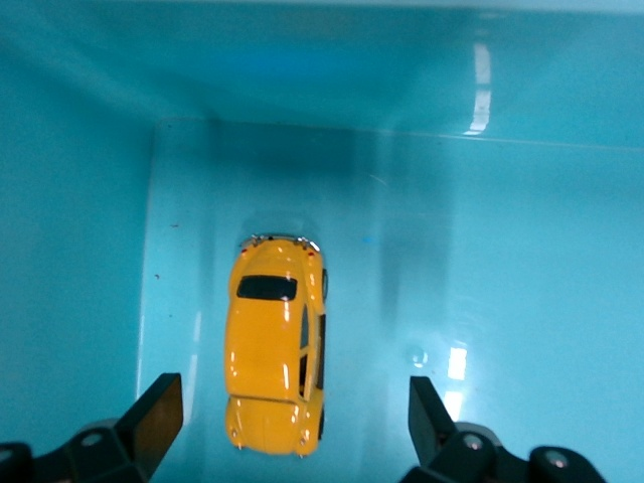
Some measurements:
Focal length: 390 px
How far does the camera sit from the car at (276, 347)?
162 millimeters.
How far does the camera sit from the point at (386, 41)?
117 millimeters.
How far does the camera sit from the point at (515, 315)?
188 millimeters.
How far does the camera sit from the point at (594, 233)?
181 millimeters.
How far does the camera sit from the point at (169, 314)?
213 millimeters.
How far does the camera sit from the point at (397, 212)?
194 millimeters.
